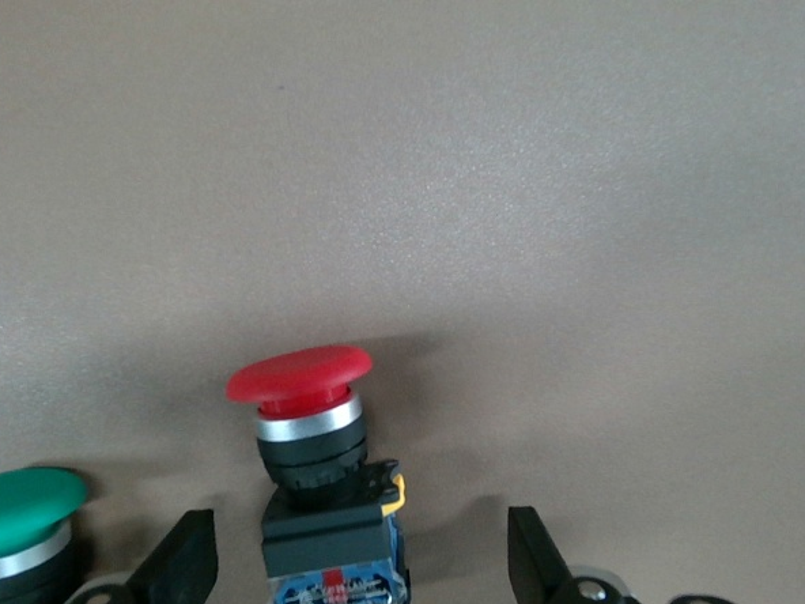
**Question:** Next target the red button at pixel <301, 384>: what gripper-frame move gets the fingertips there?
**Answer:** 1.4 cm left, 4.8 cm up, 2.3 cm back.

